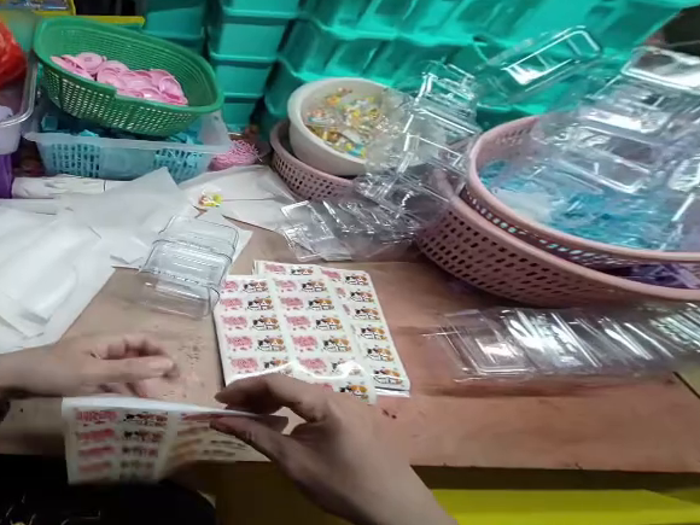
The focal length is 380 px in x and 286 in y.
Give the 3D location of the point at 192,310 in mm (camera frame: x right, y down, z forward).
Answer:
(-166, 79, 442)

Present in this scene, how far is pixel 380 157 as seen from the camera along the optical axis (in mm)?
588

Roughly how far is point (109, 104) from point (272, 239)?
33.0 cm

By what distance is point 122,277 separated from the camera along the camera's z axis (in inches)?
16.33

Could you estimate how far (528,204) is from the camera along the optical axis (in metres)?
0.647

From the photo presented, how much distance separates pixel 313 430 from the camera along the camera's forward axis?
24.5cm

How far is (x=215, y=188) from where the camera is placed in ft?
1.923

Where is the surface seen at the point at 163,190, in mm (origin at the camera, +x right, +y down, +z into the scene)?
(-235, -137, 508)

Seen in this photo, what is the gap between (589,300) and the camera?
0.657 metres

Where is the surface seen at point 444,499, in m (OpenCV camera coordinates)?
(0.068, 0.266, 0.416)

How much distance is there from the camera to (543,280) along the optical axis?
62.8cm

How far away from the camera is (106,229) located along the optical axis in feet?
1.468

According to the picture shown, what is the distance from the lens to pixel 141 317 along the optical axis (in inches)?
15.79
